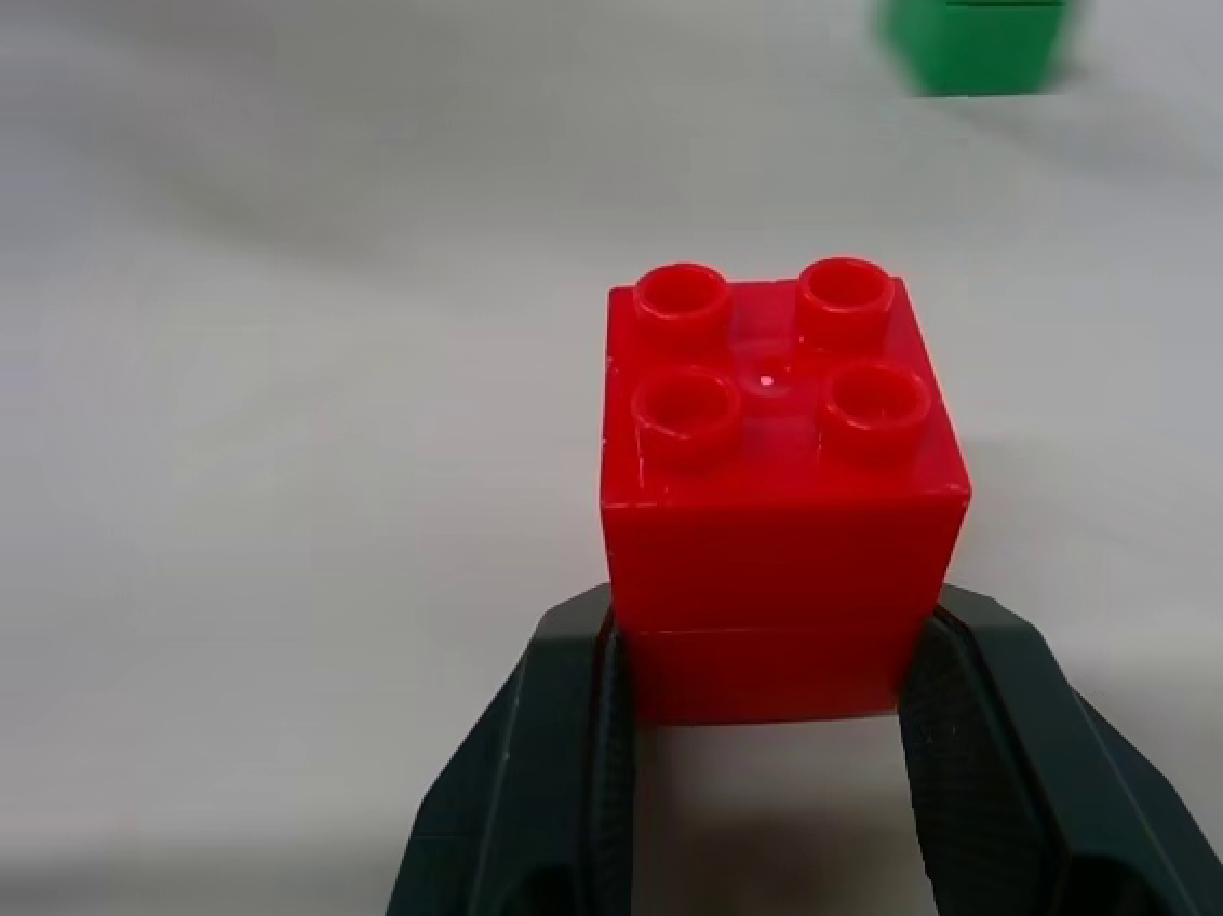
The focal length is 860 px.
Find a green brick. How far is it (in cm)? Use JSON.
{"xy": [973, 48], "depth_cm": 18.5}
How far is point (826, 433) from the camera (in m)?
0.073
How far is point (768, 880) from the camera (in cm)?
8.8
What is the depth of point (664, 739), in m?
0.095
